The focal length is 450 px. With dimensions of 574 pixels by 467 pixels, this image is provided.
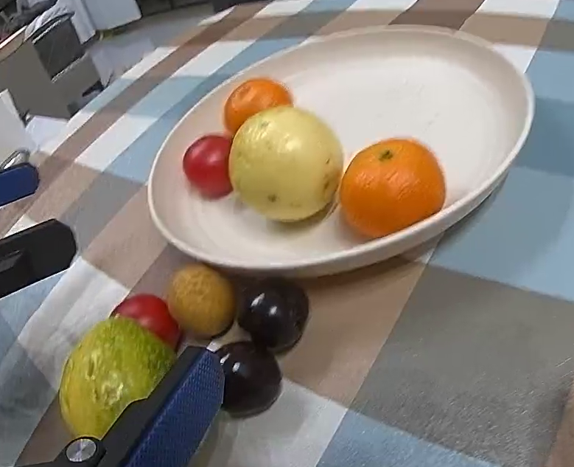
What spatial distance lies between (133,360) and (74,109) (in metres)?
2.006

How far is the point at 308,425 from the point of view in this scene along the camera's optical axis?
0.467 feet

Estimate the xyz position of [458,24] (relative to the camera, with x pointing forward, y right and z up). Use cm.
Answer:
(31.6, 12.9, 17.0)

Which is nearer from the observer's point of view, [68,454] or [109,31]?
[68,454]

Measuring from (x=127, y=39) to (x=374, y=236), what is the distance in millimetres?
3589

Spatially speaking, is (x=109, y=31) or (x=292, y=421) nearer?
(x=292, y=421)

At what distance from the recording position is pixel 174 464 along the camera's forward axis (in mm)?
88

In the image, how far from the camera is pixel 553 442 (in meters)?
0.106

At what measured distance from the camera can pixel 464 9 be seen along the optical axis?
336mm

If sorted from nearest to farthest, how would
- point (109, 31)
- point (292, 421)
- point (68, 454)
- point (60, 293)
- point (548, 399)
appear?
point (68, 454) → point (548, 399) → point (292, 421) → point (60, 293) → point (109, 31)

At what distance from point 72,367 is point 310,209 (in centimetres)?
11.1

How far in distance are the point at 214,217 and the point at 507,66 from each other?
17.0 cm

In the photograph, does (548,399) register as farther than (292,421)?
No

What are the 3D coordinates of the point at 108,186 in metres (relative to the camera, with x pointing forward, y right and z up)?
(0.312, -0.132, 0.033)

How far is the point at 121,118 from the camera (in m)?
0.398

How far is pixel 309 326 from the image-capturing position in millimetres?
170

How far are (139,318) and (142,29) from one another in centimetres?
360.0

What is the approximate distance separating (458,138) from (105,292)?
20.1cm

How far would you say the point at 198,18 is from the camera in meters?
2.760

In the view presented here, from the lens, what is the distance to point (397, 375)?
0.143 m

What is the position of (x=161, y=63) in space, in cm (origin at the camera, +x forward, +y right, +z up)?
(47.8, -15.3, 18.8)

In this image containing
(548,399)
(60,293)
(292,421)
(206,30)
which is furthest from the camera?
(206,30)

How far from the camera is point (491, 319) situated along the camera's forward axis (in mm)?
143
